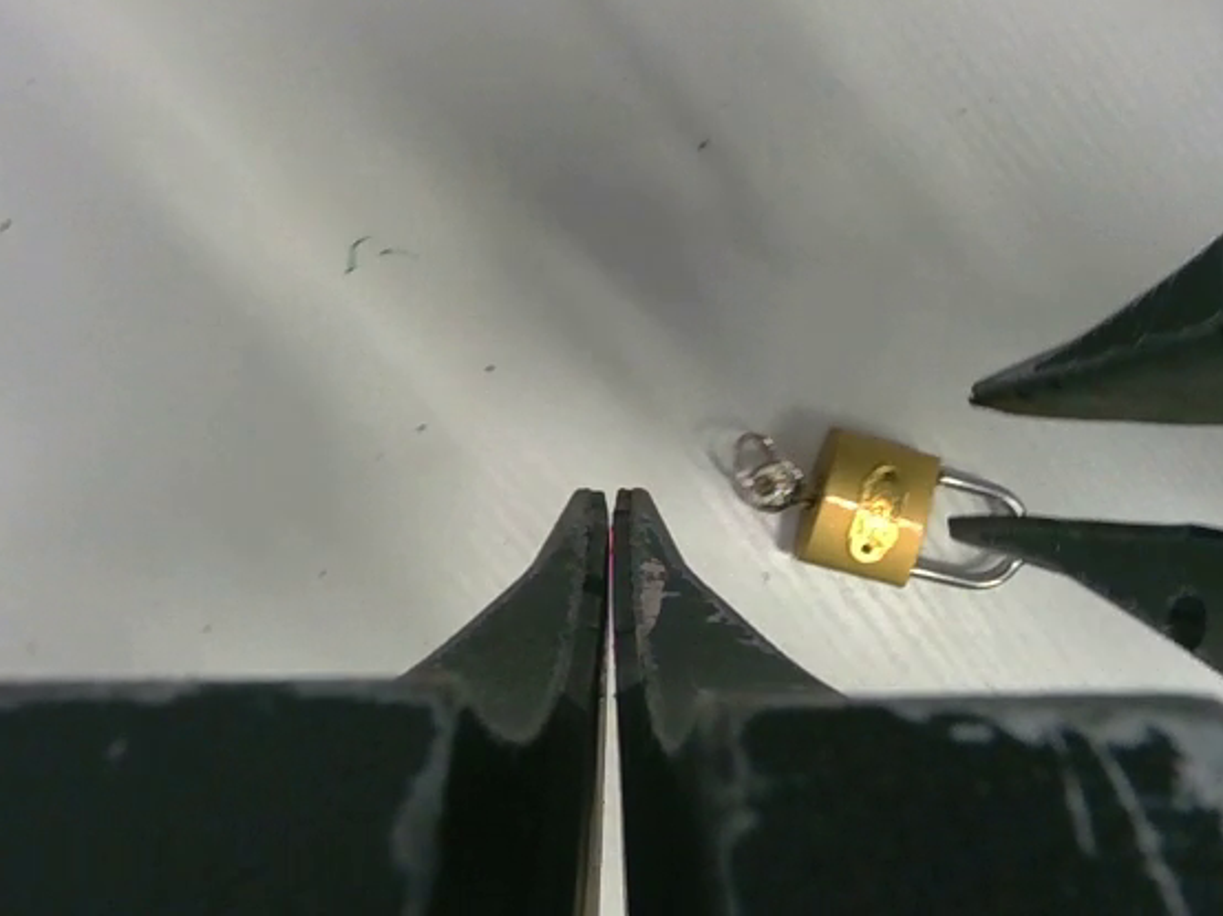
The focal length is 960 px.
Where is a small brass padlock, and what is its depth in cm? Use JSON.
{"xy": [866, 497], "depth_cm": 24.9}
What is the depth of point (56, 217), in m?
0.228
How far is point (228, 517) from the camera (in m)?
0.238
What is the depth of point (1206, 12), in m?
0.272
